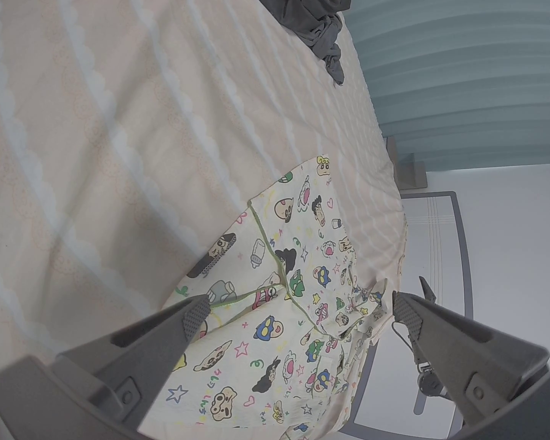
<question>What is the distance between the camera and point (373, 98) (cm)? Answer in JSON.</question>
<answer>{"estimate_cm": 110.8}</answer>
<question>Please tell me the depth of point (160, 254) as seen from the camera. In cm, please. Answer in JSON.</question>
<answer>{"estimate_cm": 16.9}</answer>
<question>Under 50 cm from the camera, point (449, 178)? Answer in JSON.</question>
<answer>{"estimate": false}</answer>
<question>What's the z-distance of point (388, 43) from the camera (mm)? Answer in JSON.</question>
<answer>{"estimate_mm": 780}</answer>
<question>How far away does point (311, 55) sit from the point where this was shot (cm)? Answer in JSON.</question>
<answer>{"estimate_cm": 37.2}</answer>
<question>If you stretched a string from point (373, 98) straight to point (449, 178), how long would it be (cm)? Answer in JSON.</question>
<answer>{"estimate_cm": 87.0}</answer>
